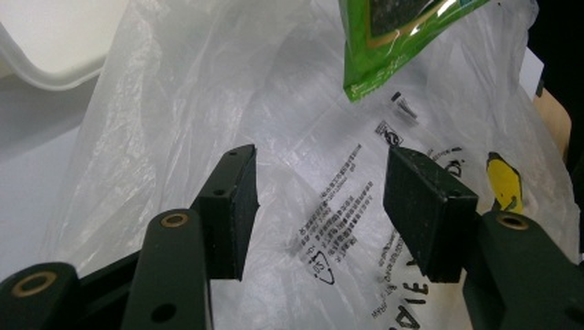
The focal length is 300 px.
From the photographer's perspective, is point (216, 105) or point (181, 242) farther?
point (216, 105)

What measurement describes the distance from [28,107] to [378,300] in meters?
0.192

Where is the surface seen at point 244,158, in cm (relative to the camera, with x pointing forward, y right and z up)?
(9.7, -1.5, 0.2)

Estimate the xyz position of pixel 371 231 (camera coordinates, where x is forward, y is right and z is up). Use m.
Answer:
(0.175, 0.046, -0.039)

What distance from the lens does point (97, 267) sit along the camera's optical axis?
4.78 inches

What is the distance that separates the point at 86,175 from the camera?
0.132m

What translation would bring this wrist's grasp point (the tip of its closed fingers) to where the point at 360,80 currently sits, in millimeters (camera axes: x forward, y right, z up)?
(41, 25, 45)

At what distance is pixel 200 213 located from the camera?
76 mm

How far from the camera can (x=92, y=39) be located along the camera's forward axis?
0.159 metres

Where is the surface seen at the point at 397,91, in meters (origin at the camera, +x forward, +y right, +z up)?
(0.243, 0.086, 0.060)

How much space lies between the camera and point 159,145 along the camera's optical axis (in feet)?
0.494

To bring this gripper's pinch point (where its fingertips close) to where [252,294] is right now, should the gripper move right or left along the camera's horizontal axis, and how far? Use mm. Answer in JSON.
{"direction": "left", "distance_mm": 28}

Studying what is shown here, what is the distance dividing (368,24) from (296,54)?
84 mm

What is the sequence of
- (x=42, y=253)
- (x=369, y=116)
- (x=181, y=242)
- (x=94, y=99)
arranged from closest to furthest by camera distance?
(x=181, y=242) < (x=42, y=253) < (x=94, y=99) < (x=369, y=116)

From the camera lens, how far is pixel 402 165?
0.093 meters

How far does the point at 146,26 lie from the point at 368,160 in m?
0.159

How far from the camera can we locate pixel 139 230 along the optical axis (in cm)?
13.3

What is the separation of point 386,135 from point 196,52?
0.140 metres

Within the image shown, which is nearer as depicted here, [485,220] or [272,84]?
[485,220]

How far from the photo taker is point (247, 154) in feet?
0.328

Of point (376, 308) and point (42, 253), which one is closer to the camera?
point (42, 253)

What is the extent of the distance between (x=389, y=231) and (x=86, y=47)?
19.8 cm

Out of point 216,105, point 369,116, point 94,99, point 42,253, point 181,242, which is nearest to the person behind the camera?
point 181,242

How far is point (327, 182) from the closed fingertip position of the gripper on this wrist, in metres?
0.070

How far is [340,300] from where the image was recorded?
0.148m

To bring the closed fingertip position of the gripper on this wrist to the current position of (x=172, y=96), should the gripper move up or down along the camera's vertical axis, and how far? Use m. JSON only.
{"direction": "up", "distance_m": 0.039}

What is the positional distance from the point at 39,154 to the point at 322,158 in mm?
141
